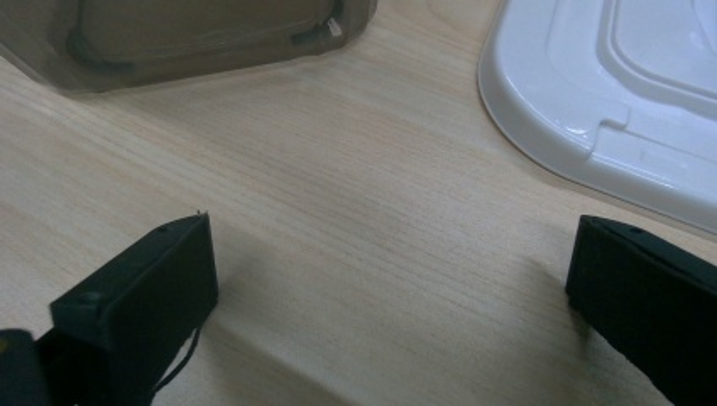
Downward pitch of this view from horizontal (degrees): 63°
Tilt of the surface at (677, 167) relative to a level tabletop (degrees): 2°
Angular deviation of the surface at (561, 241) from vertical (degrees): 90°
